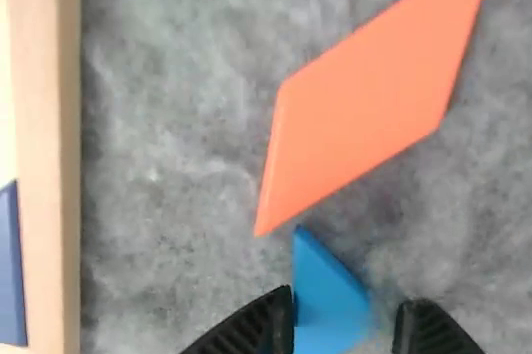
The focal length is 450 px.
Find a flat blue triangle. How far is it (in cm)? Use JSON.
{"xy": [322, 291], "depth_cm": 11.5}
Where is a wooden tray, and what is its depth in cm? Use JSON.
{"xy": [41, 190], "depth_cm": 10.2}
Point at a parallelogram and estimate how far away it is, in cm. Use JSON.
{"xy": [368, 102], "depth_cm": 9.3}
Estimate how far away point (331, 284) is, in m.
0.114
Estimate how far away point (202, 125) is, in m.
0.104
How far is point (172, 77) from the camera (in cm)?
10.0
